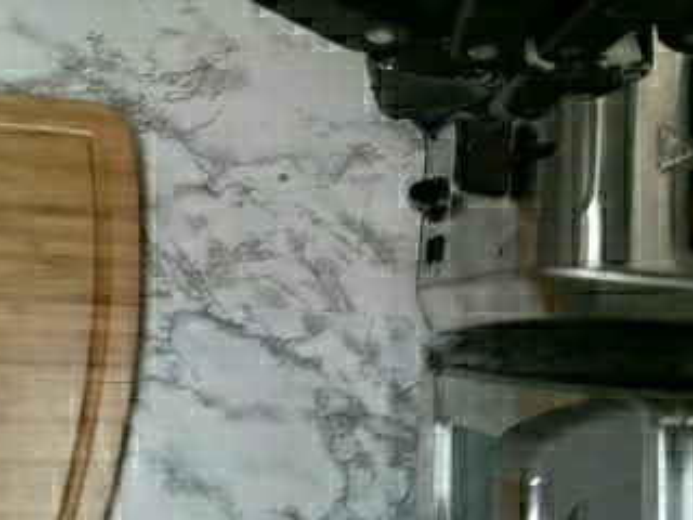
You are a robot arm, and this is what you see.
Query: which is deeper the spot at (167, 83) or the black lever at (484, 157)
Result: spot at (167, 83)
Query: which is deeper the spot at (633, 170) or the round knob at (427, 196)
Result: round knob at (427, 196)
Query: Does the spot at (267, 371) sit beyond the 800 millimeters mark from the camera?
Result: no
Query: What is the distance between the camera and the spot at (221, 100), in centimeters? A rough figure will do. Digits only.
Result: 44
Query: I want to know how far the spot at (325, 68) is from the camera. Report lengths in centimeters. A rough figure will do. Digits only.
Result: 46
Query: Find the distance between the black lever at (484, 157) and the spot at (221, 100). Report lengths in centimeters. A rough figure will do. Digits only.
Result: 20
